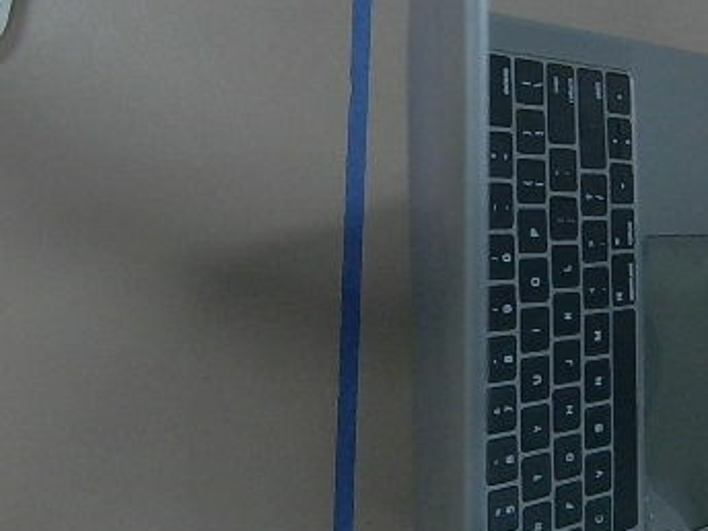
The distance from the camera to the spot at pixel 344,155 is 50.3 cm.
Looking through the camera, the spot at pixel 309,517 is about 49.7 cm away.
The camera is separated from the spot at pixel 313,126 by 50.4 cm.
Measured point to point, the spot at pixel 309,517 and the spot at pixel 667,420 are 18.7 cm apart.
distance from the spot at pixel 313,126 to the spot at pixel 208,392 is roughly 14.9 cm
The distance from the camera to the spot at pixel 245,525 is 49.8 cm.
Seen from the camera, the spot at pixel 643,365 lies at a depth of 45.6 cm.
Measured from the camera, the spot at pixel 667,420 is 46.4 cm away.
